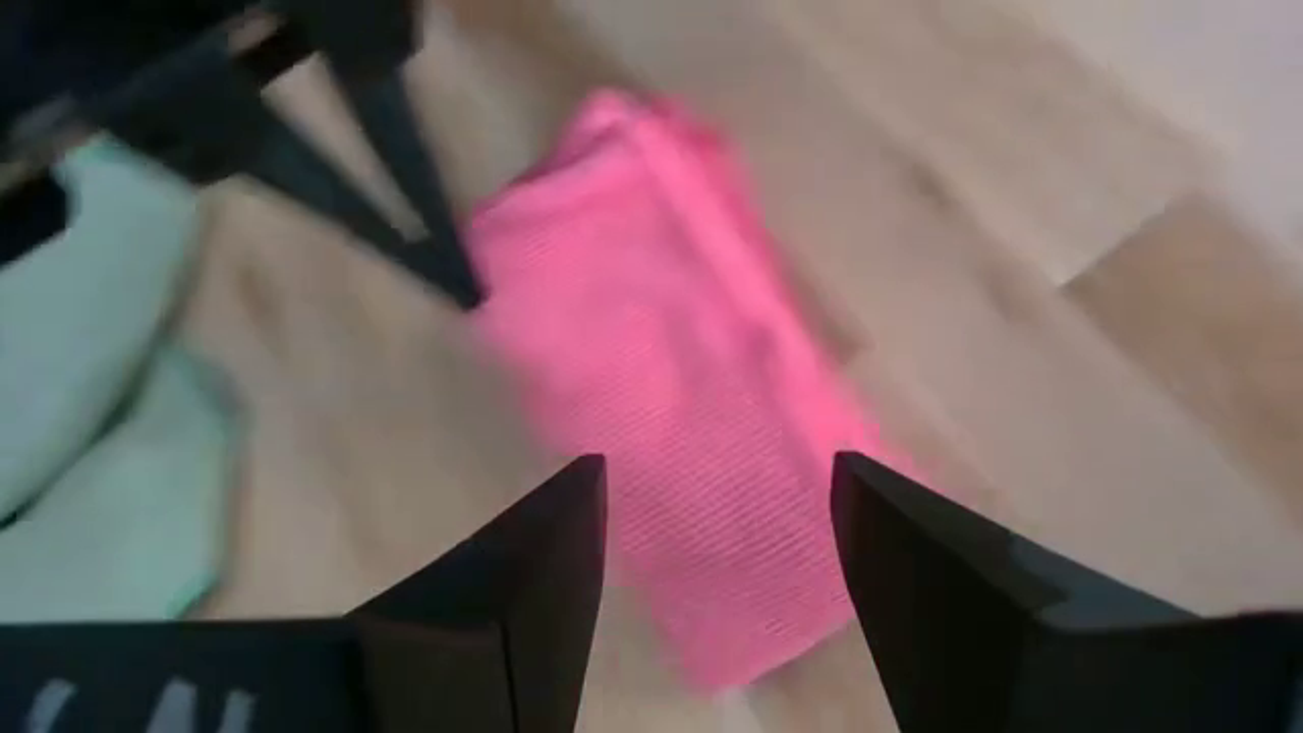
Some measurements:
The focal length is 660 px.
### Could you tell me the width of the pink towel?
0.087 meters

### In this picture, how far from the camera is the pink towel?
0.209 meters

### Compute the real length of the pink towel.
0.175 meters

